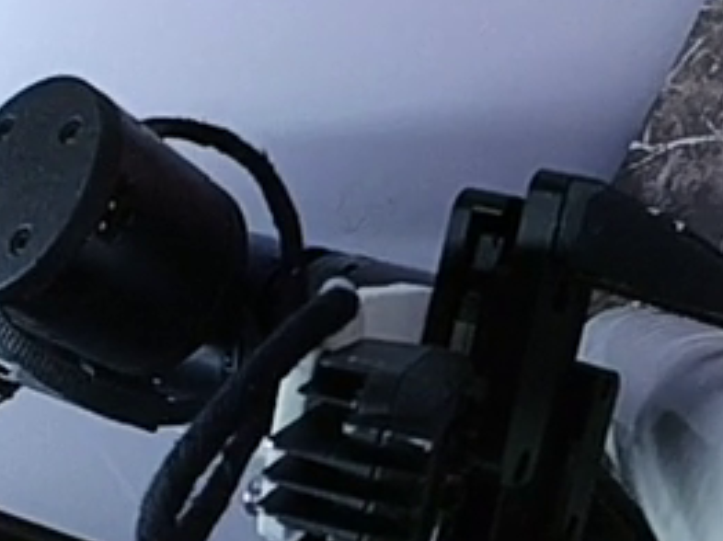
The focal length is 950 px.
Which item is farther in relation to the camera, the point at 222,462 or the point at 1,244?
the point at 1,244

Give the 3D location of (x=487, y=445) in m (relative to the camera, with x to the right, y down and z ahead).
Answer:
(0.028, 0.039, 0.205)

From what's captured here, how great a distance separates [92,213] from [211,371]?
0.222ft

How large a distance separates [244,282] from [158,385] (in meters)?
0.048

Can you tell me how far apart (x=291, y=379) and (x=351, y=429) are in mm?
16

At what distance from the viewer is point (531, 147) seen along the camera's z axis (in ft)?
2.330

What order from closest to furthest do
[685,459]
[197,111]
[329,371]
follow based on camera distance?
1. [329,371]
2. [685,459]
3. [197,111]

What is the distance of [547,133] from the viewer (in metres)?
0.712

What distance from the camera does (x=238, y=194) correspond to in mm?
682

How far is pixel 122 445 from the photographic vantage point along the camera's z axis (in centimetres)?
72.8

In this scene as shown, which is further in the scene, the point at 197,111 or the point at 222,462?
the point at 197,111

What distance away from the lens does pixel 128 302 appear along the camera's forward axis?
217 millimetres

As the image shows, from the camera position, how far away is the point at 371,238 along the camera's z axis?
2.319ft

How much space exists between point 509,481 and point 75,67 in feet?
1.787

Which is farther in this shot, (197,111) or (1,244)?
(197,111)

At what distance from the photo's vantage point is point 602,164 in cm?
72.1

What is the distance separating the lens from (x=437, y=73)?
690 mm

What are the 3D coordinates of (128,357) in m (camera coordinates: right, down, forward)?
(-0.059, 0.020, 0.232)

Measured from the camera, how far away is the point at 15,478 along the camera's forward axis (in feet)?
2.359

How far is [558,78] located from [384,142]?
5.53 inches

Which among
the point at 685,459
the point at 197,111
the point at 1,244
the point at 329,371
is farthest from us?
the point at 197,111

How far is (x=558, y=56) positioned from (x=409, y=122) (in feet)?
0.407

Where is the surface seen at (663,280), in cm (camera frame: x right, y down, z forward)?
(6.3, 0.1, 19.2)
